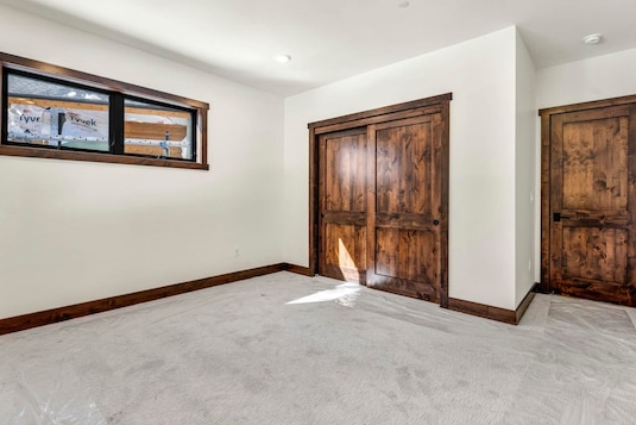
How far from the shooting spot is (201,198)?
154 inches

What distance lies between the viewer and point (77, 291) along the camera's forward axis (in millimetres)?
2911

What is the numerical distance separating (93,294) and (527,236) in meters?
4.43

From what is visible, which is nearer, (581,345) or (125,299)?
(581,345)

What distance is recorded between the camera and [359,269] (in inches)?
169

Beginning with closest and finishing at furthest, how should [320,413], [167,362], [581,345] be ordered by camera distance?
[320,413]
[167,362]
[581,345]

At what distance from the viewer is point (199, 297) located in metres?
3.61

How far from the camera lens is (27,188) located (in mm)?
2619

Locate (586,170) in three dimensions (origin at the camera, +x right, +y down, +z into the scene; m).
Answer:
(2.94, -0.46, 3.75)

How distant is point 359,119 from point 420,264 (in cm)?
189

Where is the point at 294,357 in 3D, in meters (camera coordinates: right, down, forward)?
(-0.17, 1.01, 2.28)

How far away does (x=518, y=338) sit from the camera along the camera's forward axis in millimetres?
2689

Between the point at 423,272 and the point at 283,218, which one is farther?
the point at 283,218

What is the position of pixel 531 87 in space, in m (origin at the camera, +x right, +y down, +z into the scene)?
(2.34, -1.38, 3.71)

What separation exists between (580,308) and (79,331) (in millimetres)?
4669

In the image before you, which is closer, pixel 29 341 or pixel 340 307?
pixel 29 341

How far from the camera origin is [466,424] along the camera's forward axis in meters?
1.65

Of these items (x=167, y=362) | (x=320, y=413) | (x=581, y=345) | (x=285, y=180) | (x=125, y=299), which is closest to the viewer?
(x=320, y=413)

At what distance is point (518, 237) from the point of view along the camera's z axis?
3.16 m

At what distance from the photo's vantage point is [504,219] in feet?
10.2

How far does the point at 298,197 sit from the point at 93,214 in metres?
2.61

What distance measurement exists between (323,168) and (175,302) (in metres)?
2.57

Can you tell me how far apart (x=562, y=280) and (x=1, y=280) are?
18.2 feet
